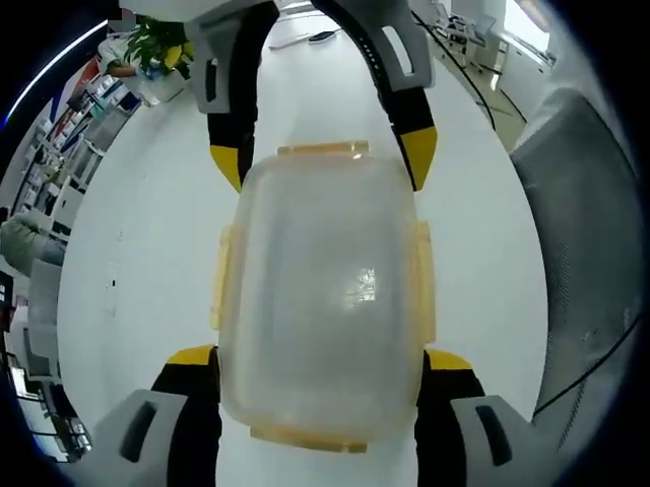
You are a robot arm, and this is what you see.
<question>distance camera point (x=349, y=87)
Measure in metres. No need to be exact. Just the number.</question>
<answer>0.27</answer>
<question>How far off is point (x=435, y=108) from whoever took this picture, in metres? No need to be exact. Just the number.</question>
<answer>0.23</answer>
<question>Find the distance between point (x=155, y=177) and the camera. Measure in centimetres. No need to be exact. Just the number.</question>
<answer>29</answer>
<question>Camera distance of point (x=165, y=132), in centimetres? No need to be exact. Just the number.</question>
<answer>35</answer>
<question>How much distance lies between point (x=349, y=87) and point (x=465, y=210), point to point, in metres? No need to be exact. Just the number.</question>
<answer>0.26</answer>
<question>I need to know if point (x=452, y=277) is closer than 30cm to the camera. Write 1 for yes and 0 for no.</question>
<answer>1</answer>
